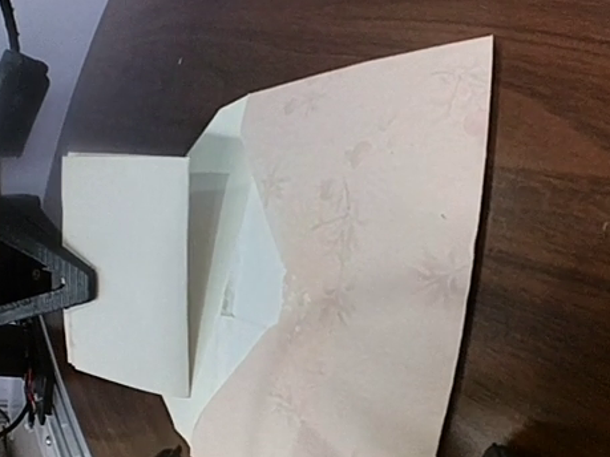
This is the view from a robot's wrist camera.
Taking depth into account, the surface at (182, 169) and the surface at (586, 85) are fourteen centimetres apart.
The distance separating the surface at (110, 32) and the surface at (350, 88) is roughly forty-one centimetres.
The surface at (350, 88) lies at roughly fifteen centimetres from the camera.
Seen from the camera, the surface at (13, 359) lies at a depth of forty-one centimetres.
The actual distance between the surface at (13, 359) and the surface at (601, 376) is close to fifty-two centimetres.
